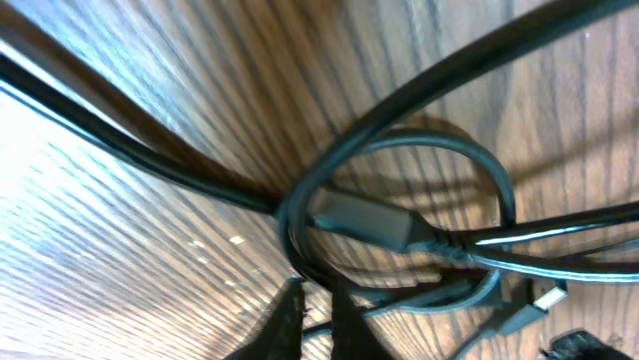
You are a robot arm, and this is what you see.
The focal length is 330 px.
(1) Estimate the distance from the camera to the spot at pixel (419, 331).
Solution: 5.7 inches
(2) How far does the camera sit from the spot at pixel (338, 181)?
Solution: 3.3 inches
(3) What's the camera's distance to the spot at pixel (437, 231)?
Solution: 3.3 inches
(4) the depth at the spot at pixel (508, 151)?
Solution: 3.4 inches
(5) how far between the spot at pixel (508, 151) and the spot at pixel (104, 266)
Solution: 4.5 inches
